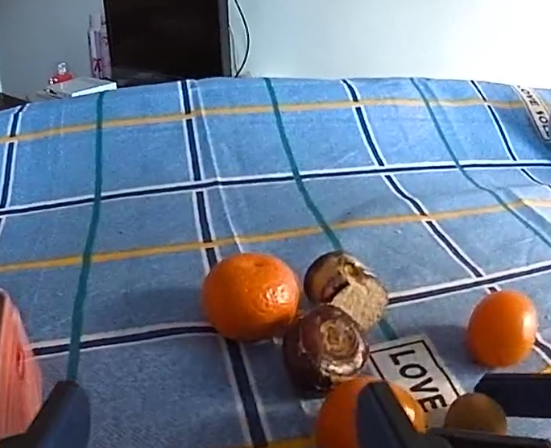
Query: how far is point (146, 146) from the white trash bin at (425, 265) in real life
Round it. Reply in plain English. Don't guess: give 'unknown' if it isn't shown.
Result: unknown
